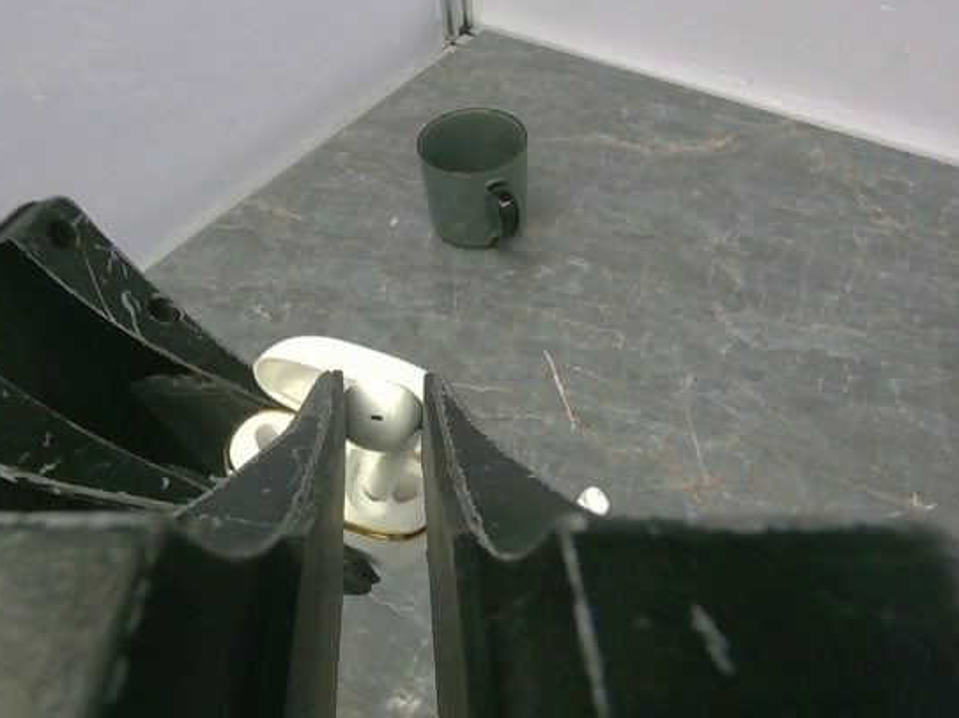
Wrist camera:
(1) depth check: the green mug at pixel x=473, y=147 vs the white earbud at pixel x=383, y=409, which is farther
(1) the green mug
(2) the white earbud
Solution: (1)
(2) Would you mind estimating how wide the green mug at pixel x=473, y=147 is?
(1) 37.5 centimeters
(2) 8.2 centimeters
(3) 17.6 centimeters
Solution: (2)
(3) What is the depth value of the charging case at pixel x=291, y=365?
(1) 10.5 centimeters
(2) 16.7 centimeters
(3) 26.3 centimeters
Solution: (2)
